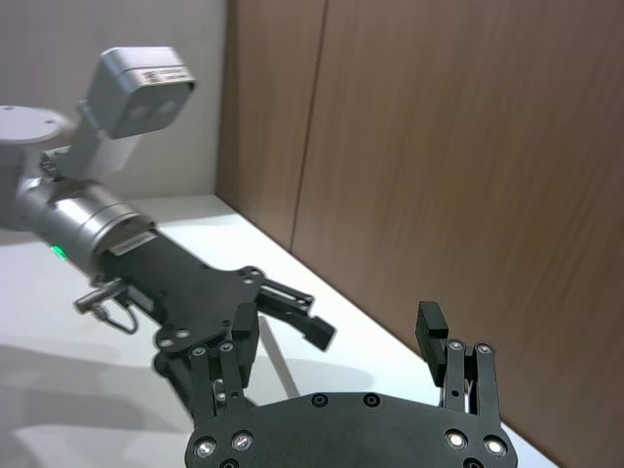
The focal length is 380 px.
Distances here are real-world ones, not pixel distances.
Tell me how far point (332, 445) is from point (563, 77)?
1.257 feet

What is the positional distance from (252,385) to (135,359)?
134 mm

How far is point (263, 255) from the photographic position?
69.7cm

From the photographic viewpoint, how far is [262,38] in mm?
745

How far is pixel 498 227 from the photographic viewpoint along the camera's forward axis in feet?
1.36

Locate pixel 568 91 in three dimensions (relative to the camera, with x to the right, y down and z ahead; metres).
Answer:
(0.231, -0.130, 0.343)

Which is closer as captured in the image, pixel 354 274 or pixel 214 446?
pixel 214 446

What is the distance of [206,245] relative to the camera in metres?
0.70

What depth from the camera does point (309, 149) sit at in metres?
0.68

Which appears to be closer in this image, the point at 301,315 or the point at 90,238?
the point at 90,238

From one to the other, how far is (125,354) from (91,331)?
0.198 ft

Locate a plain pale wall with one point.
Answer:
(107, 29)

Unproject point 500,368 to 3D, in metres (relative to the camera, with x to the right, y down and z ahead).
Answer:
(0.213, 0.153, 0.433)

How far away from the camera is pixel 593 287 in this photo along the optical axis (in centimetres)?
34.7

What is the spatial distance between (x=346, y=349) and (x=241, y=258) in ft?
0.87

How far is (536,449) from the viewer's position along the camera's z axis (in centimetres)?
40.5

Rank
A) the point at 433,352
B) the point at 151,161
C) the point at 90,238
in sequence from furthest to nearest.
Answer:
the point at 151,161 > the point at 90,238 > the point at 433,352

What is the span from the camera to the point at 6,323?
0.45 m
